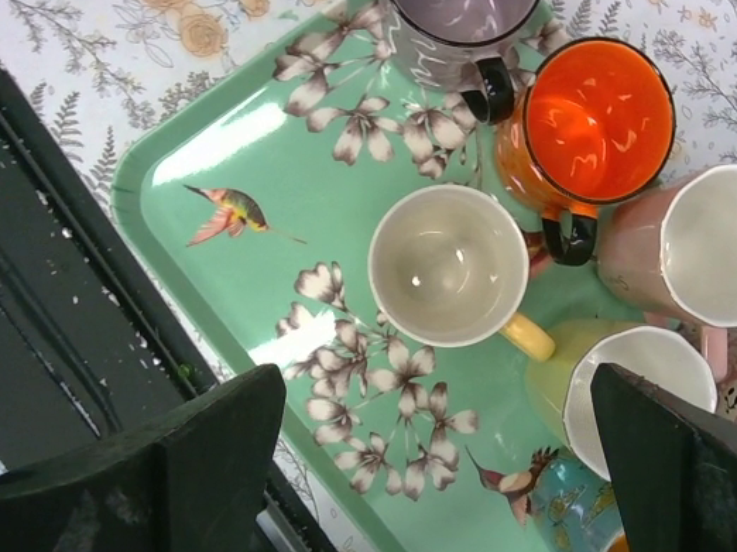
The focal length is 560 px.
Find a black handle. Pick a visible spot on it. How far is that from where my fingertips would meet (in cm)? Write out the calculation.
Where the fingertips would meet: pixel (433, 378), depth ~ 14.9 cm
Black handle: pixel (493, 106), depth ~ 30.3 cm
Ahead = object depth - fingertip depth = 30.3 - 14.9 = 15.4 cm
Right of the fingertips ~ 3.1 cm
Down from the fingertips ~ -12.9 cm
Total distance = sqrt(ahead**2 + right**2 + down**2) = sqrt(15.4**2 + 3.1**2 + (-12.9)**2) = 20.3 cm
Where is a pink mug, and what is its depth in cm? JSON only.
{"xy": [703, 252], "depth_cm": 33.1}
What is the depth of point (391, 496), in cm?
38.6
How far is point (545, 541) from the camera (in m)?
0.367
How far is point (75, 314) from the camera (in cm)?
35.7
